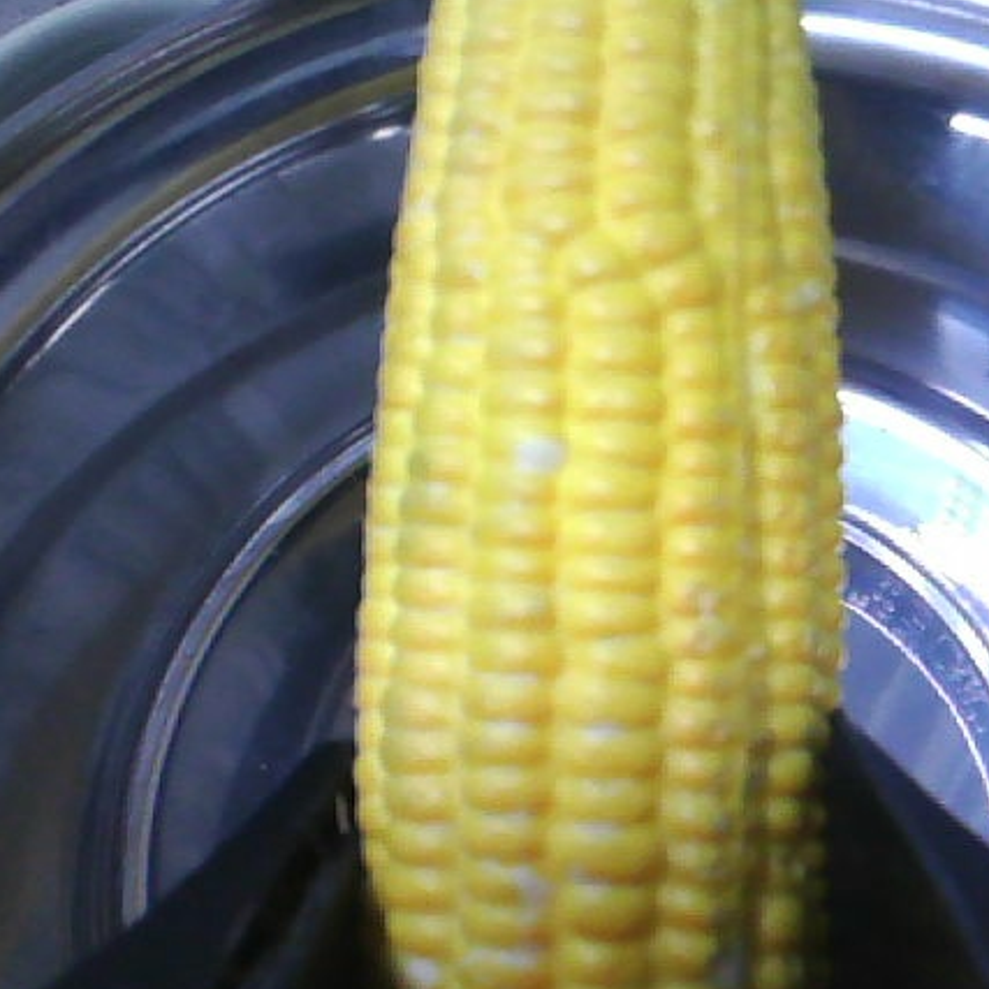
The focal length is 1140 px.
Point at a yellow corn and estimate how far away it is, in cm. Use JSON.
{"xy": [603, 617], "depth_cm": 8.9}
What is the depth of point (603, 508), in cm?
9.0
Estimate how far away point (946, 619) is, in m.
0.213
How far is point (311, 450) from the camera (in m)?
0.203
